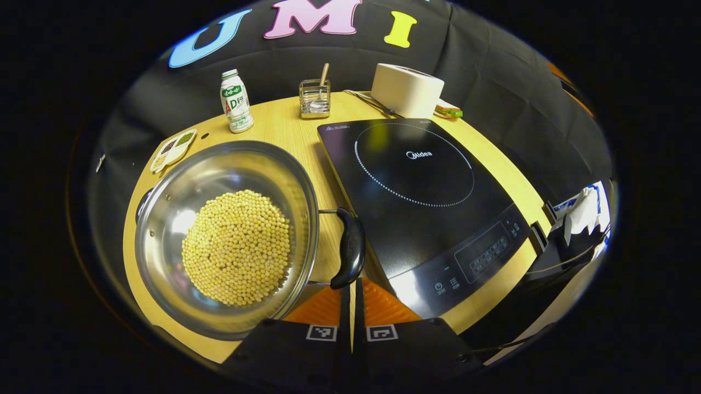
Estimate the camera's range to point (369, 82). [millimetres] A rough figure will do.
That's 638 millimeters.
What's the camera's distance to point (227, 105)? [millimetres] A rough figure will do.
Around 269 millimeters.
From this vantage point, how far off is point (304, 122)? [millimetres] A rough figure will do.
Roughly 385 millimeters.
